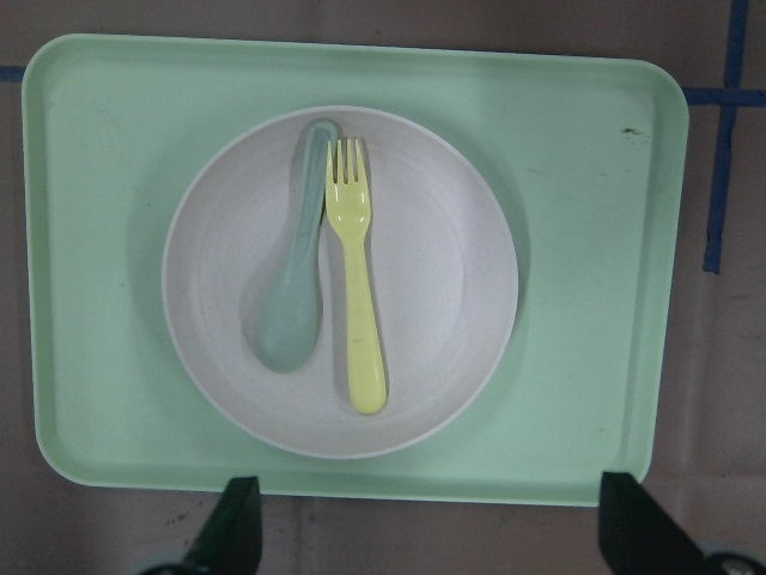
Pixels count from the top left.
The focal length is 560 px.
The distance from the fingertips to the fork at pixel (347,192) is 20 cm.
